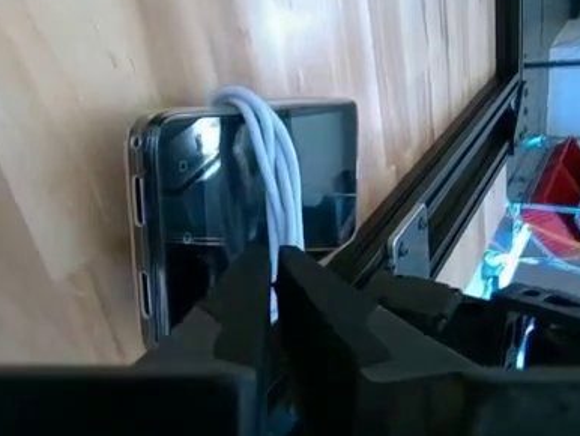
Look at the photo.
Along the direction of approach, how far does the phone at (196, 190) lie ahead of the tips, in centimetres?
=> 3.4
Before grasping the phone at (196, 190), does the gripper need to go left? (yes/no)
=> Yes.
